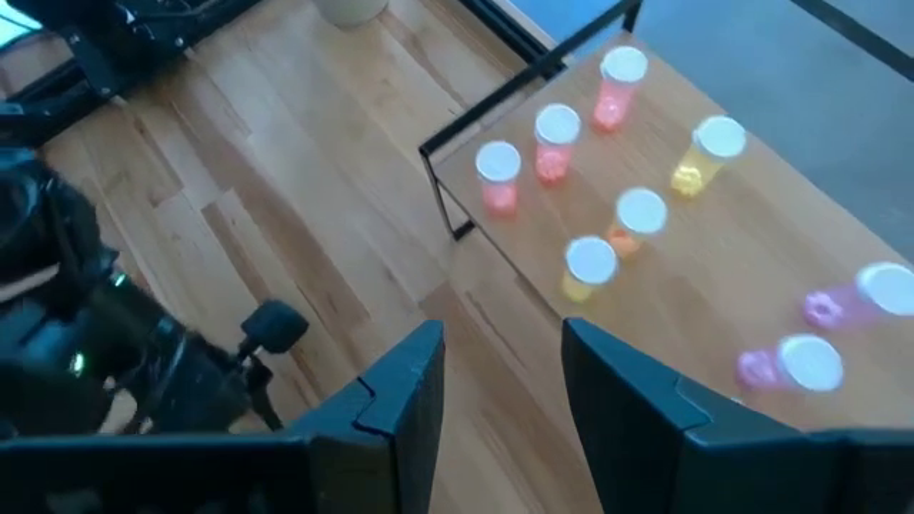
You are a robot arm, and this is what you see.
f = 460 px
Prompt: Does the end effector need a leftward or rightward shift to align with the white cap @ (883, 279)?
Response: Right.

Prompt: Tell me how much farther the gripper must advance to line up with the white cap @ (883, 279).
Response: ~0.122 m.

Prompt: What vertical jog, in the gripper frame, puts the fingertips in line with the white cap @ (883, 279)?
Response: 0.038 m down.

